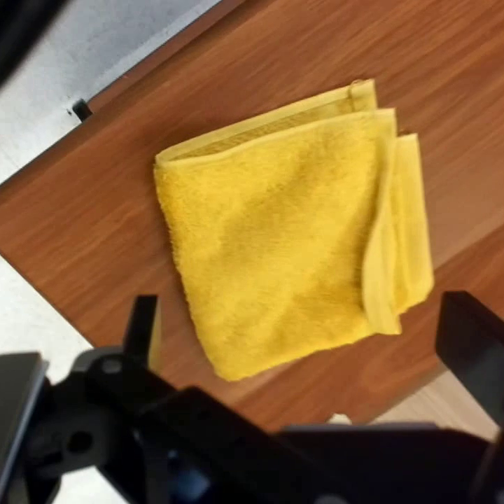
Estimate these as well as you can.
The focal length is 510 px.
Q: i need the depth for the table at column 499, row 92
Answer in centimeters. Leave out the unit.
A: 35.3
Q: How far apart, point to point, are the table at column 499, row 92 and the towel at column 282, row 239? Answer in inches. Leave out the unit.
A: 7.2
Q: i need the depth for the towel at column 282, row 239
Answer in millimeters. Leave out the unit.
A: 343
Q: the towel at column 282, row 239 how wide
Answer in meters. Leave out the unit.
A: 0.175
